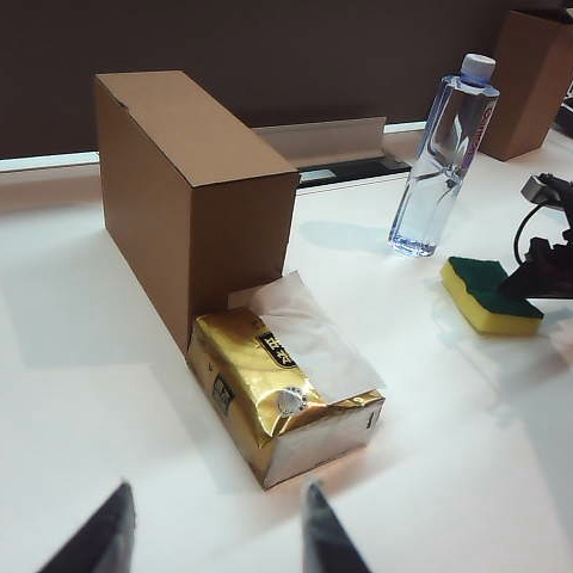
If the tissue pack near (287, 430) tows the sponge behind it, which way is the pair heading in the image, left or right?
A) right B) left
B

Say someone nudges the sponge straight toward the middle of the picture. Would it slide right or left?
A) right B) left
B

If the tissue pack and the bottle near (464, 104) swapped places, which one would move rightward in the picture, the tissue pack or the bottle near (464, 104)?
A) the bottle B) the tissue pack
B

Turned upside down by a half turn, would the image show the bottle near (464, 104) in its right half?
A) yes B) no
B

